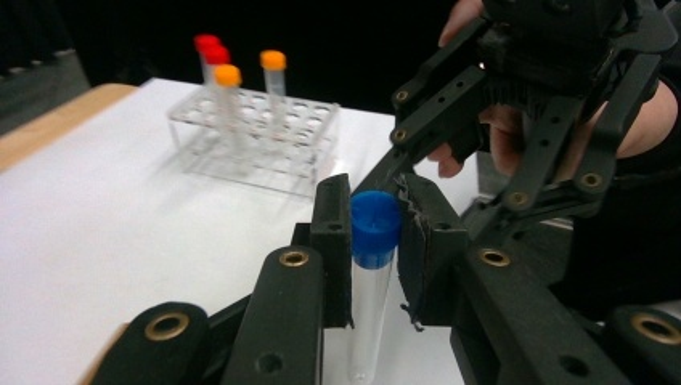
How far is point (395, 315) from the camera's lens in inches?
10.47

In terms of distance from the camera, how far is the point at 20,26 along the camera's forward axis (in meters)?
1.87

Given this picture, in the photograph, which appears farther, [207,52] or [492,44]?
[207,52]

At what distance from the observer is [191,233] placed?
0.32 metres

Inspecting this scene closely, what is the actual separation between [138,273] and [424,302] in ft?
0.92

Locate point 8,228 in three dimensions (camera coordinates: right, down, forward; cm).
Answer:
(-29.9, 3.2, 31.2)

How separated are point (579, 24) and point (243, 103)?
0.31 meters

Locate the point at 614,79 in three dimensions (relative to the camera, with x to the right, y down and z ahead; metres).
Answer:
(0.104, -0.043, 0.131)

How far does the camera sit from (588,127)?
139mm

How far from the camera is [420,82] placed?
170 millimetres

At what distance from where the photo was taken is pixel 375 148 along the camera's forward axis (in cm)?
43.7

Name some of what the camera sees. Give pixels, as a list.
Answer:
- clear plastic rack (257, 140)
- clear tube (368, 308)

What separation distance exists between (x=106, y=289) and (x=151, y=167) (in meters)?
0.16

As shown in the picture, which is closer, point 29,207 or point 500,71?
point 500,71

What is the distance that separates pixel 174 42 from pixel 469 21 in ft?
4.30

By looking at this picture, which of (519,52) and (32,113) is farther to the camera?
(32,113)

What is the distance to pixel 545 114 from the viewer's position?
13.2cm

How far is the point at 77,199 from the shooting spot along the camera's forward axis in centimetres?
34.4
